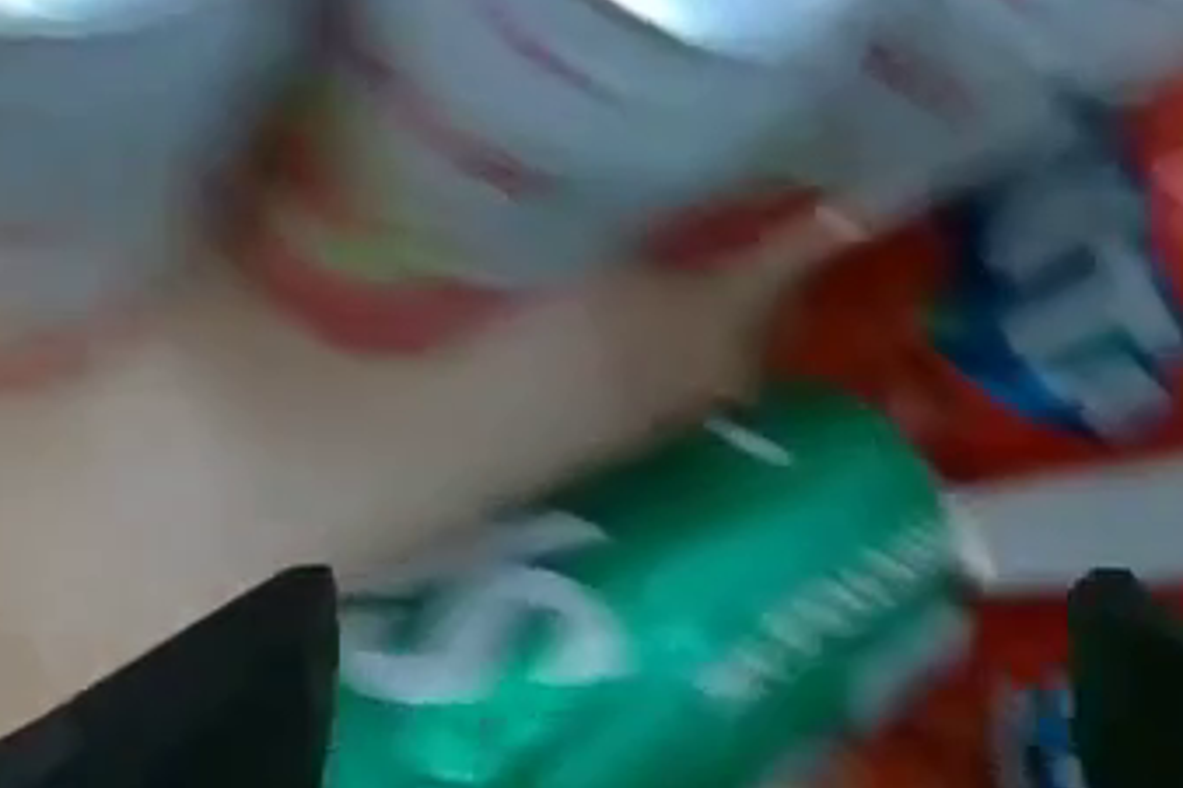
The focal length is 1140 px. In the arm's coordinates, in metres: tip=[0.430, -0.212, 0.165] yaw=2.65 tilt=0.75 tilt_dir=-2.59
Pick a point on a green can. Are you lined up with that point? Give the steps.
Green can: pixel (610, 663)
Where the gripper would land, going straight down: (513, 661)
Error right in the image ~ 0.014 m
Error up in the image ~ -0.001 m
Image right, in the arm's axes = (cos(yaw), sin(yaw)) = (cos(2.65), sin(2.65)) = (-0.882, 0.472)
Image up, in the arm's axes = (-sin(yaw), cos(yaw)) = (-0.472, -0.882)
Move = error right * image right + error up * image up = 0.014 * (-0.882, 0.472) + (-0.001) * (-0.472, -0.882) = (-0.012, 0.007) m
New position = tip + move = (0.430, -0.212) + (-0.012, 0.007) = (0.418, -0.205) m
Distance to move = sqrt((-0.012)**2 + 0.007**2) = 0.014 m
Lined up (within 0.02 m)? 0.014 < 0.02, so yes
